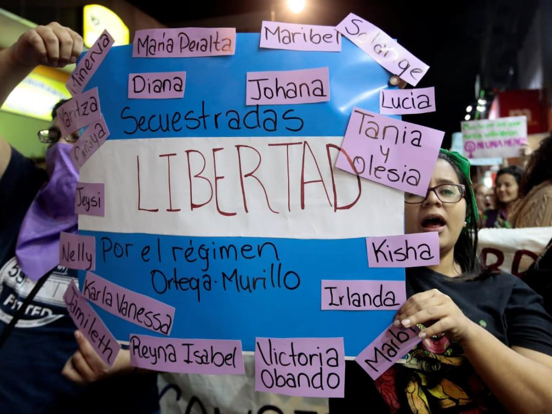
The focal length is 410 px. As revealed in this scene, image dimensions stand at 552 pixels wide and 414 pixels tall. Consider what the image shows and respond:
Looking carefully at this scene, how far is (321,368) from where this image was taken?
2.86 feet

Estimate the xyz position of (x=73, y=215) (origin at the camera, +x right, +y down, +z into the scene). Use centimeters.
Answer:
(-59, 2, 120)

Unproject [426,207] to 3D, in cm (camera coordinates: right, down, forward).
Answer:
(39, 0, 105)

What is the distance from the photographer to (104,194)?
39.2 inches

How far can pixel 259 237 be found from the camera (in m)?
0.90

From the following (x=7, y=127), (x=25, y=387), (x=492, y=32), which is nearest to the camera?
(x=25, y=387)

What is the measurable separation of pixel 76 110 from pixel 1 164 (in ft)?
1.25

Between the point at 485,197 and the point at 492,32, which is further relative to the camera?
the point at 492,32

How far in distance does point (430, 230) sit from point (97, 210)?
0.84 metres

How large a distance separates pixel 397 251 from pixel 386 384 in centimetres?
42

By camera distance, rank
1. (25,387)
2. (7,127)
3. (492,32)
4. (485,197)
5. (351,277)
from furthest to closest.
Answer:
(492,32) > (485,197) > (7,127) > (25,387) > (351,277)

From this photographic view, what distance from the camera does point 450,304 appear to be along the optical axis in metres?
0.84

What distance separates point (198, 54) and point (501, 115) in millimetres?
7907

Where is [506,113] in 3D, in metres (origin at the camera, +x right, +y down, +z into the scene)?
(4.24, -1.73, 7.41)

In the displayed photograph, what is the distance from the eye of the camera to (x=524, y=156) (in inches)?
135

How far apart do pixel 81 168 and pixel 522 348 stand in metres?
1.17

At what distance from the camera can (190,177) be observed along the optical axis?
0.93m

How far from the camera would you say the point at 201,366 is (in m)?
0.91

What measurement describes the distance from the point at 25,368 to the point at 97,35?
3009 mm

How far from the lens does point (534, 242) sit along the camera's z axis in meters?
1.61

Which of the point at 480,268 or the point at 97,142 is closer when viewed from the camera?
the point at 97,142

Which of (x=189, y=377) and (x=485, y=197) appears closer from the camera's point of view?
(x=189, y=377)

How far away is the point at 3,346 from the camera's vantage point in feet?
3.70
